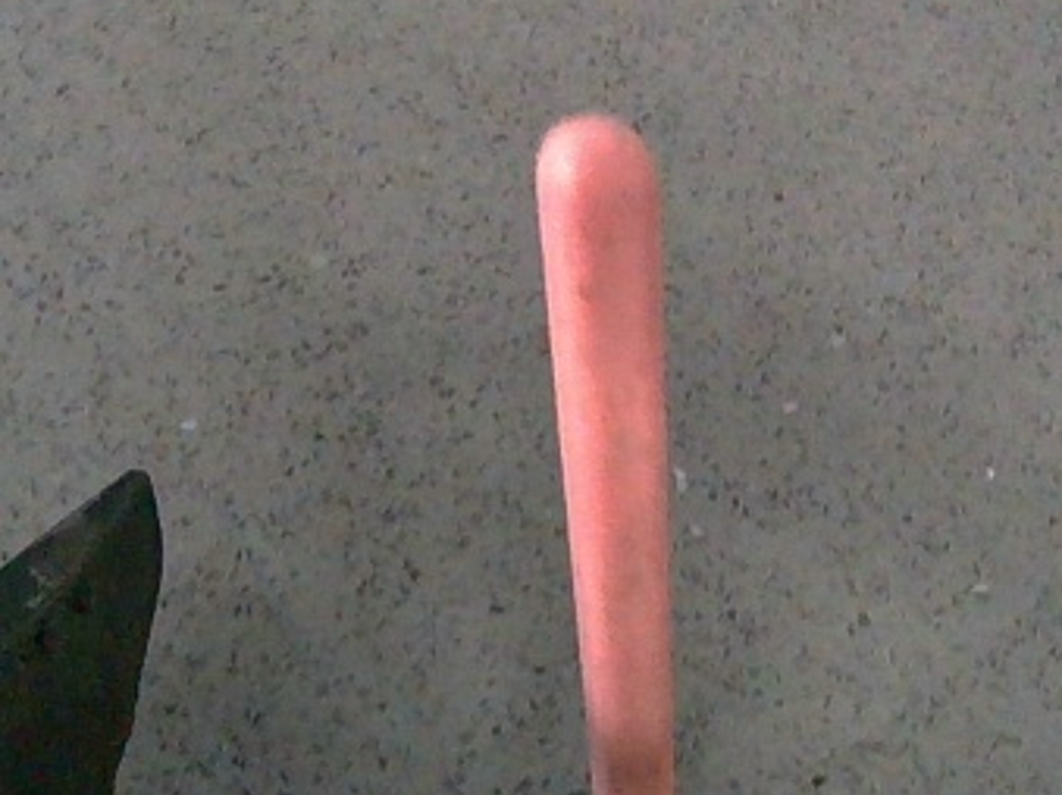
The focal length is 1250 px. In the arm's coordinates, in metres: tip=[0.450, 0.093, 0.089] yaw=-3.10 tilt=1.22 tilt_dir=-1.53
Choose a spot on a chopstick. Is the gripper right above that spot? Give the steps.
Chopstick: at (603, 496)
Spot straight below the gripper: (644, 508)
Gap right in the picture ≈ -0.004 m
Gap up in the picture ≈ -0.004 m
Picture right, in the arm's axes = (cos(yaw), sin(yaw)) = (cos(-3.10), sin(-3.10)) = (-0.999, -0.042)
Picture up, in the arm's axes = (-sin(yaw), cos(yaw)) = (0.042, -0.999)
Move = gap right × picture right + gap up × picture up = -0.004 × (-0.999, -0.042) + (-0.004) × (0.042, -0.999) = (0.004, 0.004) m
Target = tip + move = (0.450, 0.093) + (0.004, 0.004) = (0.454, 0.097) m
Distance to move = √(0.004² + 0.004²) = 0.006 m
Lined up (within 0.02 m)? 0.006 < 0.02, so yes
